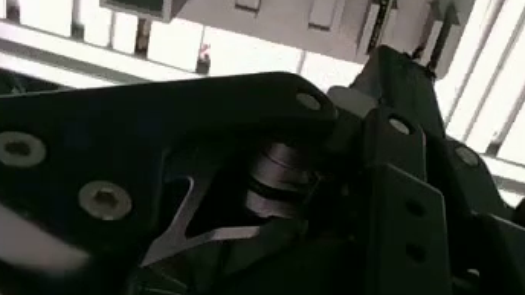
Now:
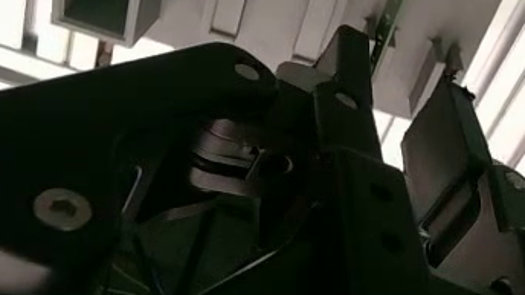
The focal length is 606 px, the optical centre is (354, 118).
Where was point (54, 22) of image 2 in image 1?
[101, 4]
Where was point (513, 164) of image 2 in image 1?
[513, 115]
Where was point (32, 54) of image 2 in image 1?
[80, 39]
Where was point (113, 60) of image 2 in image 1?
[151, 41]
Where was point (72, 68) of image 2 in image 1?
[115, 50]
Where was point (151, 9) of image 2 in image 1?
out of view
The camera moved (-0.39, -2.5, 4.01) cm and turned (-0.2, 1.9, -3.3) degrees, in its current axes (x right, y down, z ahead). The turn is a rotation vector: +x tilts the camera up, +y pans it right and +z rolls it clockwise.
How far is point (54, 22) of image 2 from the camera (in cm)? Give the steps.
Match in image 1: (101, 4)
Lens distortion: small
Without the rotation = (101, 4) rotated by (0.2, -1.9, 3.3) degrees = (84, -15)
Shift in y = -15 - 22 = -37 px
Pixels from centre = -15 - 118 = -133 px
Depth = (focal length * move down - pixels from centre * move ahead) / shift = (606 * (-2.5) - (-133) * 4.01) / (-37) = (-1515 - (-533.33)) / (-37) = -981.67 / (-37) = 26.5 cm
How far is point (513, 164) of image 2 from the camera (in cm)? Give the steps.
Match in image 1: (513, 115)
Lens distortion: small
Without the rotation = (513, 115) rotated by (0.2, -1.9, 3.3) degrees = (492, 121)
Shift in y = 121 - 164 = -43 px
Pixels from centre = 121 - 118 = 3 px
Depth = (focal length * move down - pixels from centre * move ahead) / shift = (606 * (-2.5) - 3 * 4.01) / (-43) = (-1515 - 12.03) / (-43) = -1527.03 / (-43) = 35.5 cm
